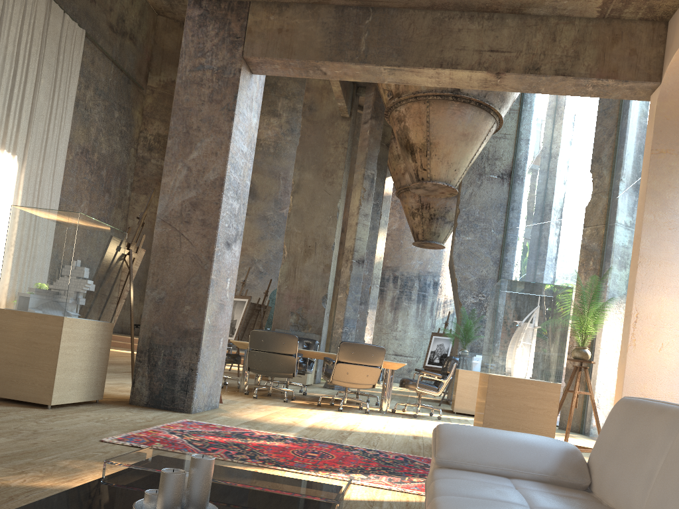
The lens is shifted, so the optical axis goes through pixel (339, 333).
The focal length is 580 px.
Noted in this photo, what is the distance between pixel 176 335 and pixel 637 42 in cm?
473

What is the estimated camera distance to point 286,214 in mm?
19670

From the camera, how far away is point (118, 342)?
672 inches

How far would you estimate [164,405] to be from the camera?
5323 millimetres

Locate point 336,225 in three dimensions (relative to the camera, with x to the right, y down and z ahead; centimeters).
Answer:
(-6, -227, 1228)

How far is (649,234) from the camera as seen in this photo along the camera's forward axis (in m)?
4.87

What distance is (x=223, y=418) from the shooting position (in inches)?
208

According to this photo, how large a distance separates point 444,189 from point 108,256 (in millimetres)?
49440

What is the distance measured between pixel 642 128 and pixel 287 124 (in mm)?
13575

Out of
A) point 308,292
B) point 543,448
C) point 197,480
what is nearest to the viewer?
point 197,480

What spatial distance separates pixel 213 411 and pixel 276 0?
153 inches

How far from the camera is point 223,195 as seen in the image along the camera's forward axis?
5.35 meters

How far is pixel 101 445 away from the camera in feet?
11.4

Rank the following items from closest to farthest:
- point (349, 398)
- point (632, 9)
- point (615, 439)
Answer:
point (615, 439), point (632, 9), point (349, 398)

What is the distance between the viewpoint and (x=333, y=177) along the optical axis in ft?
40.5

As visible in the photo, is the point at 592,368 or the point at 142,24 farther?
the point at 592,368

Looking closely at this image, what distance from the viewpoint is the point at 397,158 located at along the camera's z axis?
14013 mm

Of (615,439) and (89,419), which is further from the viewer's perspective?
(89,419)

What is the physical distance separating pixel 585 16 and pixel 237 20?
308cm

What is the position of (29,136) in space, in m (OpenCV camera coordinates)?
(-7.78, -4.95, 14.63)

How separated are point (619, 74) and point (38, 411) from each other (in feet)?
17.7

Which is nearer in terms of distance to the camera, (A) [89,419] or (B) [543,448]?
(B) [543,448]

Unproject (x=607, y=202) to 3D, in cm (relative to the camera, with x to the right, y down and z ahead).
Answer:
(409, -200, 889)
